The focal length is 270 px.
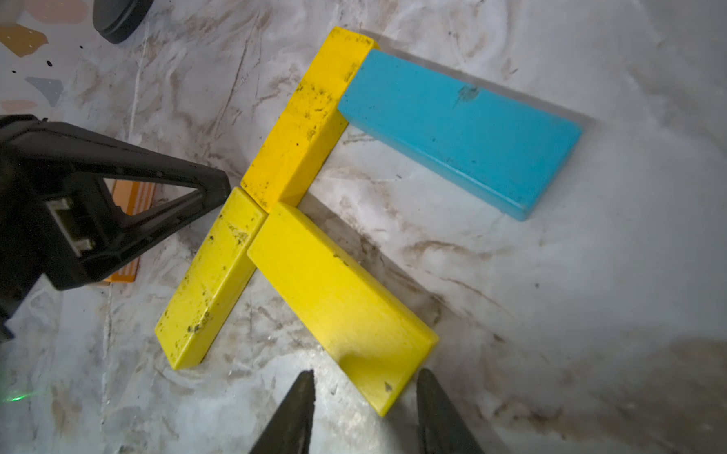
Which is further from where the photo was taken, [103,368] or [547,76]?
[103,368]

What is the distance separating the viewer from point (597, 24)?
9.8 centimetres

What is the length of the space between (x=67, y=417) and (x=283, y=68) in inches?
10.98

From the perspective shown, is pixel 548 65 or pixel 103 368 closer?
pixel 548 65

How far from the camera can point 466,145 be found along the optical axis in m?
0.095

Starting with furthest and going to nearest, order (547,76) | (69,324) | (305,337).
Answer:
(69,324), (305,337), (547,76)

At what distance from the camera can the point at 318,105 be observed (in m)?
0.131

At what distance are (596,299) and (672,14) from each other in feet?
0.295

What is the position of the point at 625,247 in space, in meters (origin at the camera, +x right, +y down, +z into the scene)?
(0.079, 0.006, 0.082)

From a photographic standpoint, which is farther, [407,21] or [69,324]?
[69,324]

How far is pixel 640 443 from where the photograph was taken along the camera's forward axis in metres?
0.072

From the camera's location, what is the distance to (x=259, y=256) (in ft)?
0.421

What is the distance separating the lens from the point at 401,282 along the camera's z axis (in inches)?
4.35

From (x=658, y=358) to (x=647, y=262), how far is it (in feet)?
0.080

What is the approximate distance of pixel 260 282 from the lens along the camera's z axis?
14.4 centimetres

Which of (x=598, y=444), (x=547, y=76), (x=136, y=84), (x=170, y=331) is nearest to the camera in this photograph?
(x=598, y=444)

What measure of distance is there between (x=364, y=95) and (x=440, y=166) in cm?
4.7

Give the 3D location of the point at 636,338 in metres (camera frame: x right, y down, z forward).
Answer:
(0.077, 0.030, 0.077)

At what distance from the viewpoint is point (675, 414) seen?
0.231ft

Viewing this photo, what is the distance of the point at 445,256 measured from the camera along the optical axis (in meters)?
0.105

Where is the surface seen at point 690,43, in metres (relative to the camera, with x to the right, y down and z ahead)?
(0.102, -0.053, 0.085)
